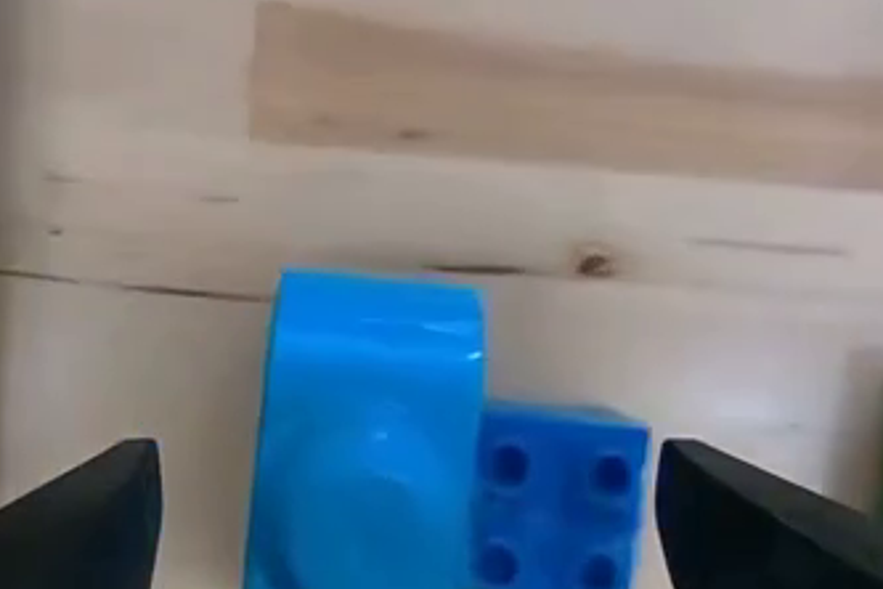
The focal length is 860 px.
closer to TCP (the small blue brick/the large blue block) ... The large blue block
